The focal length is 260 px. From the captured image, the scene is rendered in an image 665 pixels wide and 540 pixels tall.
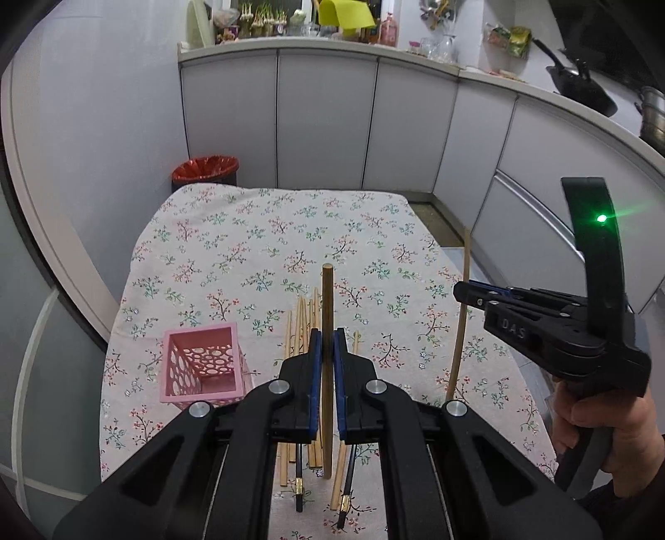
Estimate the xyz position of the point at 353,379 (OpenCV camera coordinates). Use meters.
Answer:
(0.009, 0.036, 0.082)

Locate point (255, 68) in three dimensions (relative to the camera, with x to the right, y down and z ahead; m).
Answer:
(-0.277, -0.787, 0.711)

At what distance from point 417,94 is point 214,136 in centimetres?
88.5

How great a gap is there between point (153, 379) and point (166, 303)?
0.428 feet

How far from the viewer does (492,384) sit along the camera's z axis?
28.1 cm

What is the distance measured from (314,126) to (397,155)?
407mm

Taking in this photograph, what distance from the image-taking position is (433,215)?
1215mm

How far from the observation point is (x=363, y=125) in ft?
3.11

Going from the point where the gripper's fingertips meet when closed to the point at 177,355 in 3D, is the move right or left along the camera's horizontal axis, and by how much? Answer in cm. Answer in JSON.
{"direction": "left", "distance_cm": 15.0}

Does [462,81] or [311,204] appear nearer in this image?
[311,204]

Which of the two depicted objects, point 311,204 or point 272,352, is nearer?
point 272,352

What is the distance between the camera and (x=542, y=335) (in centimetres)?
9.0

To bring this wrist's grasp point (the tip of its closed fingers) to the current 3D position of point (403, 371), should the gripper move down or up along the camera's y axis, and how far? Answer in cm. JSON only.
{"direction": "down", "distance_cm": 9.0}

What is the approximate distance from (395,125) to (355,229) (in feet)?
2.49

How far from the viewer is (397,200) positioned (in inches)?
24.43

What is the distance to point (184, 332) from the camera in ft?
0.70

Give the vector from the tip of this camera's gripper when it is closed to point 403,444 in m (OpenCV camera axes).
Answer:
(0.019, 0.007, -0.079)

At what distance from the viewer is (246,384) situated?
260mm

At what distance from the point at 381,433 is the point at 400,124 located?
3.886 feet

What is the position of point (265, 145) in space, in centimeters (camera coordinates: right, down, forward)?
(-26.1, -54.2, 95.3)

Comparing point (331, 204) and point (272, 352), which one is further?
point (331, 204)

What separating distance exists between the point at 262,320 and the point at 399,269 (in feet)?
0.81

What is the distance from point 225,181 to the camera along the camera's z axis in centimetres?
78.8

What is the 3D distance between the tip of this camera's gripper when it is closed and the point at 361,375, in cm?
4.7

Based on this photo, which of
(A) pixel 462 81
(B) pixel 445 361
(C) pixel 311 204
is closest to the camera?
(B) pixel 445 361

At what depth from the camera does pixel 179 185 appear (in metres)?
0.74

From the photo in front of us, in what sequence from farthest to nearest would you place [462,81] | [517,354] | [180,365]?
[462,81] > [517,354] > [180,365]
